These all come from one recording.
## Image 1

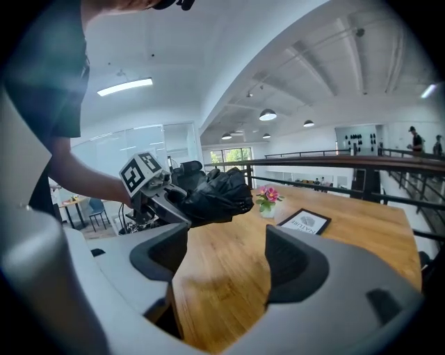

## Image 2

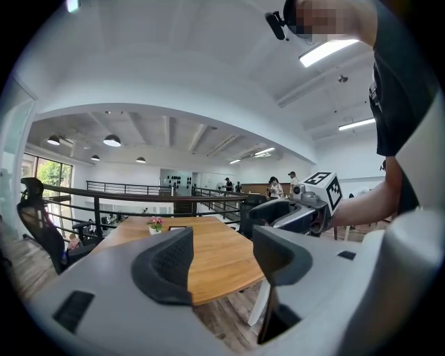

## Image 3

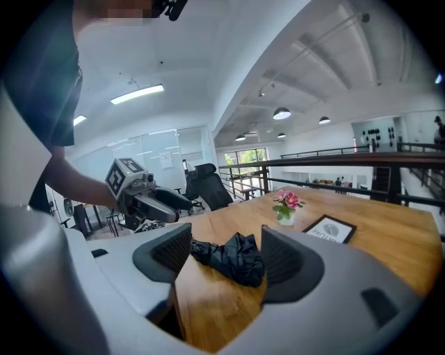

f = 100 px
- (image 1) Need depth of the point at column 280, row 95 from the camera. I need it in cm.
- Roughly 342 cm from the viewpoint.
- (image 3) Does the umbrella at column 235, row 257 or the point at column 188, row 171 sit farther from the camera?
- That would be the point at column 188, row 171.
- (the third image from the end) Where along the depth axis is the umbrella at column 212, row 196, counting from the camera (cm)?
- 17 cm, roughly.
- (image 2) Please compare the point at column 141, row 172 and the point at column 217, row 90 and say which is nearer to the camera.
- The point at column 217, row 90 is the nearer one.
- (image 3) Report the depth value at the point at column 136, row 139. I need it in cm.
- It's about 253 cm away.
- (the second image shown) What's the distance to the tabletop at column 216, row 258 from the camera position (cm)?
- 48 cm or so.
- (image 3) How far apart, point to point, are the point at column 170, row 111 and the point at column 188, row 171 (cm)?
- Just about 199 cm.
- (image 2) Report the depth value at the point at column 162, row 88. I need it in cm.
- Depth: 115 cm.
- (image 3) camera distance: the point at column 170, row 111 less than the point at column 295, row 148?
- Yes.
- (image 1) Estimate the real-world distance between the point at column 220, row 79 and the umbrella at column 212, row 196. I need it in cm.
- Looks like 217 cm.
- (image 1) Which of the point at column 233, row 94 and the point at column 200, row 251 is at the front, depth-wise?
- The point at column 200, row 251 is in front.
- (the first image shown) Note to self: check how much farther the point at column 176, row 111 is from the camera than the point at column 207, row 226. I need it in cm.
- By about 229 cm.
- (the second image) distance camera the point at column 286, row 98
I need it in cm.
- 210 cm or so.
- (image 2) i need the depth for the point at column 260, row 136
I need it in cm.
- The camera is 194 cm from the point at column 260, row 136.
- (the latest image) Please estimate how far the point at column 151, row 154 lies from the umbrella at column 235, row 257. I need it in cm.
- About 339 cm.
